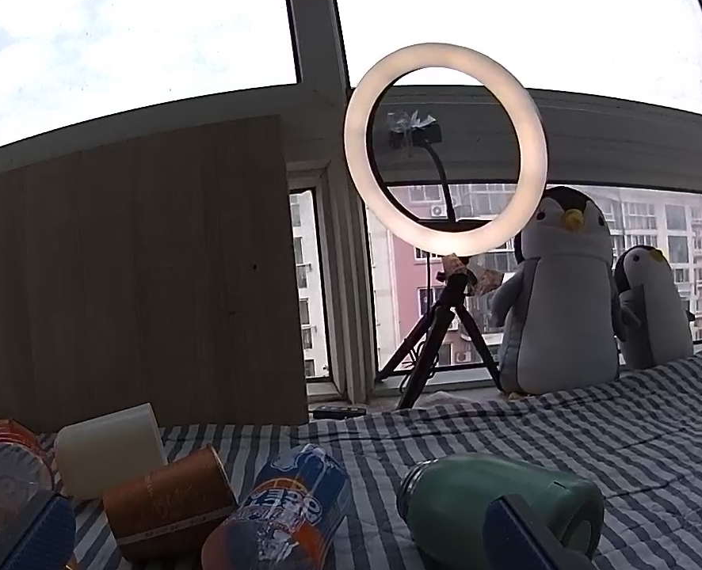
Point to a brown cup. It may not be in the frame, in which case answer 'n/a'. (166,508)
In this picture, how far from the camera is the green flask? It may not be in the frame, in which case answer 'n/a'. roughly 0.243m
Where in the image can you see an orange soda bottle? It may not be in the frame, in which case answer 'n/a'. (278,532)
